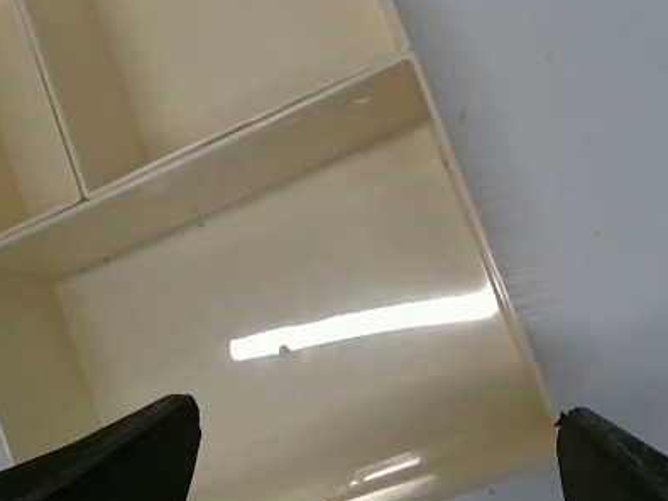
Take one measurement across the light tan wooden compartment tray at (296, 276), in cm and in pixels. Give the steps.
True size ≈ 23.5 cm
Opposite edges: (7, 445), (485, 253)
Size in pixels = √((485 − 7)² + (445 − 253)²) = 515 px
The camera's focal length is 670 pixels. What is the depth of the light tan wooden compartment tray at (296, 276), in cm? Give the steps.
Distance from the camera = focal length × true size ÷ size in pixels = 670 × 23.5 ÷ 515 = 30.6 cm
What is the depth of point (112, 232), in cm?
31.7
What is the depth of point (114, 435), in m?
0.117
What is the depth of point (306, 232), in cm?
33.3
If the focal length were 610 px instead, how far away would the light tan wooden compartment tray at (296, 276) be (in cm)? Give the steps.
Distance from the camera = focal length × true size ÷ size in pixels = 610 × 23.5 ÷ 515 = 27.8 cm
